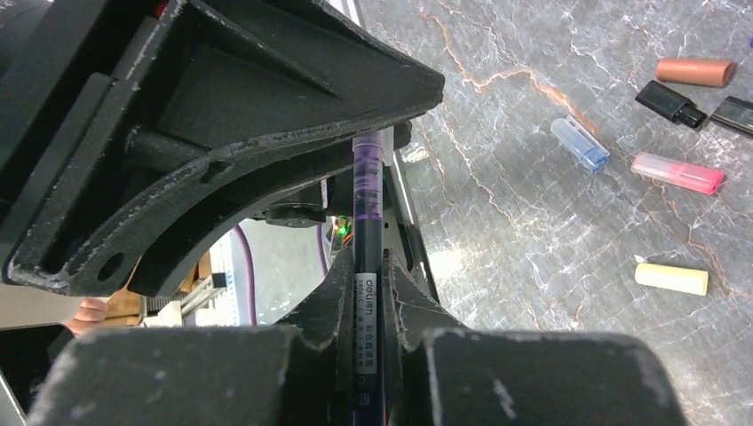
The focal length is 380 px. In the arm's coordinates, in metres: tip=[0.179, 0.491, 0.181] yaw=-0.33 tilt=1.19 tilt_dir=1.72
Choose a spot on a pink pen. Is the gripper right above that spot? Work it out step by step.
Pink pen: at (696, 177)
Where the gripper would land: (370, 257)
Gap right in the picture ≈ 0.078 m
Gap up in the picture ≈ 0.040 m
Picture right, in the arm's axes = (cos(yaw), sin(yaw)) = (cos(-0.33), sin(-0.33)) = (0.946, -0.324)
Picture up, in the arm's axes = (-sin(yaw), cos(yaw)) = (0.324, 0.946)
Move = gap right · picture right + gap up · picture up = 0.078 · (0.946, -0.324) + 0.040 · (0.324, 0.946) = (0.087, 0.013) m
Goal = tip + move = (0.179, 0.491) + (0.087, 0.013) = (0.266, 0.504) m
Length of the move = √(0.087² + 0.013²) = 0.088 m
Lined up (within 0.02 m)? 0.088 ≥ 0.02, so no
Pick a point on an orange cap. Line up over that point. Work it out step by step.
Orange cap: at (691, 71)
Where the gripper would land: (370, 257)
Gap right in the picture ≈ 0.079 m
Gap up in the picture ≈ 0.096 m
Picture right, in the arm's axes = (cos(yaw), sin(yaw)) = (cos(-0.33), sin(-0.33)) = (0.946, -0.324)
Picture up, in the arm's axes = (-sin(yaw), cos(yaw)) = (0.324, 0.946)
Move = gap right · picture right + gap up · picture up = 0.079 · (0.946, -0.324) + 0.096 · (0.324, 0.946) = (0.106, 0.065) m
Goal = tip + move = (0.179, 0.491) + (0.106, 0.065) = (0.285, 0.556) m
Length of the move = √(0.106² + 0.065²) = 0.124 m
Lined up before moving (within 0.02 m)? 0.124 ≥ 0.02, so no
